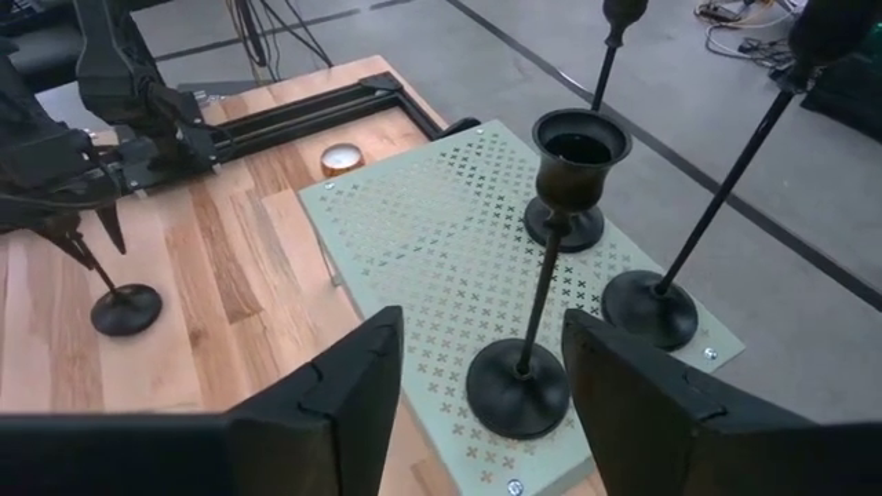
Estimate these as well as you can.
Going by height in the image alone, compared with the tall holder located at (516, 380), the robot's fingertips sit higher.
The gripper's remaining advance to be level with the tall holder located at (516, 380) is 0.139 m.
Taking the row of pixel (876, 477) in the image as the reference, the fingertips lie above it.
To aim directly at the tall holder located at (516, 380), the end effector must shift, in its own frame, down.
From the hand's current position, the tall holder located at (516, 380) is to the right.
